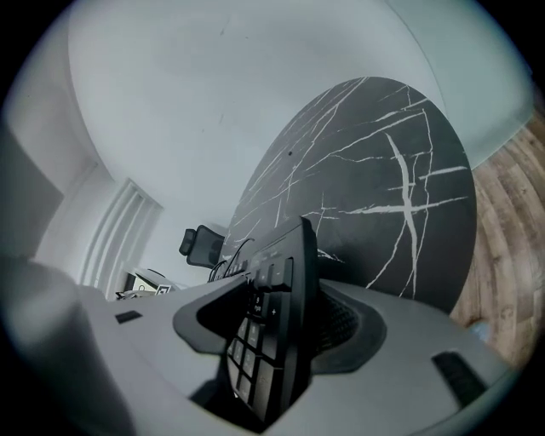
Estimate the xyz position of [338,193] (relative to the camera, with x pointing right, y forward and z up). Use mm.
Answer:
(65, 124, 23)

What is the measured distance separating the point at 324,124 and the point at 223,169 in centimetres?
76.1

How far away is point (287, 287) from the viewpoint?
0.076 metres

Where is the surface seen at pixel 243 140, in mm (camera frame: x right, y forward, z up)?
(-165, 616, 399)

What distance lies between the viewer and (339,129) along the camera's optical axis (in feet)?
0.524

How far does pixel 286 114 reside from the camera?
18.51 inches

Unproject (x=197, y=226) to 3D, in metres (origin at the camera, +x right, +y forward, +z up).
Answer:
(-1.191, 1.789, -0.150)

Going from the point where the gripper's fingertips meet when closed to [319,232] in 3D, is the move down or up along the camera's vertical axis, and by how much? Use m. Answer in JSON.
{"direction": "up", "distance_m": 0.037}

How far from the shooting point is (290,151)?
0.308m

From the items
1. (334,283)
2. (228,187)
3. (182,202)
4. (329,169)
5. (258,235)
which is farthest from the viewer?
(182,202)

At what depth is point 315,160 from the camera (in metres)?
0.188

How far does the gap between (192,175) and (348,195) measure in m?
1.129

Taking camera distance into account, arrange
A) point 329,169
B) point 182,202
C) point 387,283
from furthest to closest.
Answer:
1. point 182,202
2. point 329,169
3. point 387,283

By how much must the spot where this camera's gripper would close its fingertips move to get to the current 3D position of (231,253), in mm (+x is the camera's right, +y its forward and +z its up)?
(-145, 316, -75)

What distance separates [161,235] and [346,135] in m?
2.228

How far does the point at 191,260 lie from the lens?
1.428 meters

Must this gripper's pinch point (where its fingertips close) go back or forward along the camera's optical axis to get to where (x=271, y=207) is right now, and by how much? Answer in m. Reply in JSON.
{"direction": "forward", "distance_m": 0.163}

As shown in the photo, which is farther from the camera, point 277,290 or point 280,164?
point 280,164

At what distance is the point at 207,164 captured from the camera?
0.791m

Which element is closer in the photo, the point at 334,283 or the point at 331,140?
the point at 334,283

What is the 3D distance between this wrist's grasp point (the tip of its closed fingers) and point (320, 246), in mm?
57

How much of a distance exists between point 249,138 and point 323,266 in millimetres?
688

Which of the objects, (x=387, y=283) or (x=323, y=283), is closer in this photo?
(x=387, y=283)

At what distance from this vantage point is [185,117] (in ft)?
1.641

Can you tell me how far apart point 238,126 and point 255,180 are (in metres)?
0.297

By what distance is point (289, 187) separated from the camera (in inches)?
9.01
